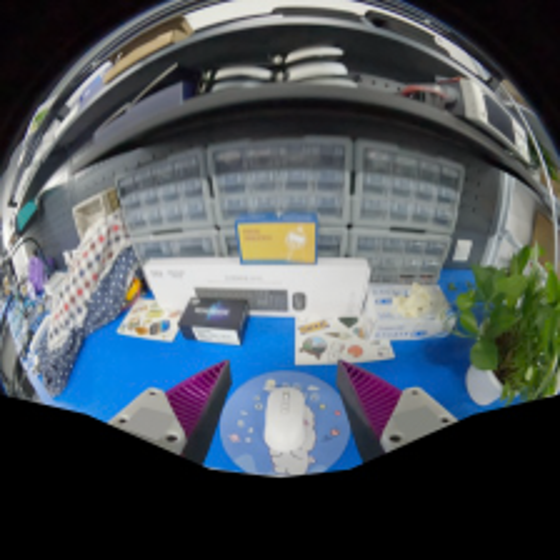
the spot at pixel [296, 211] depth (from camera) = 43.1 centimetres
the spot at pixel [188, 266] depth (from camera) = 45.7 centimetres
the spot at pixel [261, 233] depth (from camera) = 39.5 centimetres
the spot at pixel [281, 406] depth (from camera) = 30.3 centimetres
